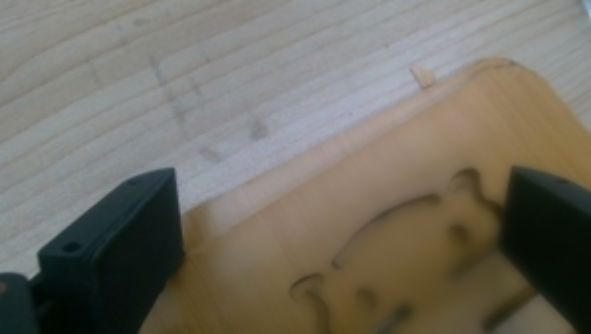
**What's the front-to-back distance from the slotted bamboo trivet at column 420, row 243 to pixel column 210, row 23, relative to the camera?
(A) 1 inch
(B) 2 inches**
A

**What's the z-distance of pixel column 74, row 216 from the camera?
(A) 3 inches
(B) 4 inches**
B

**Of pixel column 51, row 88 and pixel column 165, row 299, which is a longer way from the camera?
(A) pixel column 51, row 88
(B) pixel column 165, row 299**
A

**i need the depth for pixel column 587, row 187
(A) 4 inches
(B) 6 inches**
A

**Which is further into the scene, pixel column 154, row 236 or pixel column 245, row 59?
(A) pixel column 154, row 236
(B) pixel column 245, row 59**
B

